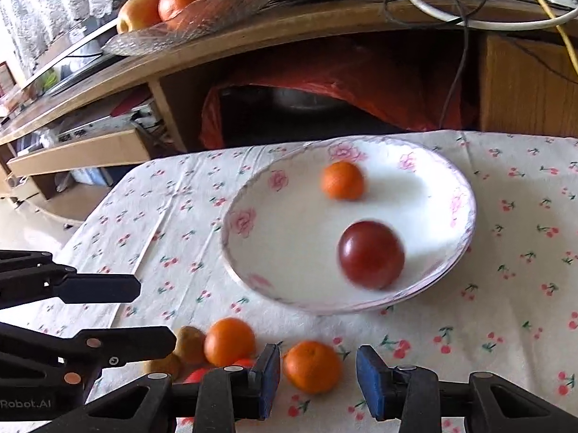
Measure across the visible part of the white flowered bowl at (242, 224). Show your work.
Actual span ≈ 17.6 cm
Edges: (221, 244), (477, 206)
Span in pixels = √((477 − 221)² + (244 − 206)²) = 259 px
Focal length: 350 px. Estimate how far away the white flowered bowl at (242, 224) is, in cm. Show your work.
Depth = focal length × actual span / span in pixels = 350 × 17.6 / 259 = 23.8 cm
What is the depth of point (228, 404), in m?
0.074
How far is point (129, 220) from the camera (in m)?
0.338
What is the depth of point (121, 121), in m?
0.448
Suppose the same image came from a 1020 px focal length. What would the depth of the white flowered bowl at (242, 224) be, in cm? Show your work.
Depth = focal length × actual span / span in pixels = 1020 × 17.6 / 259 = 69.3 cm
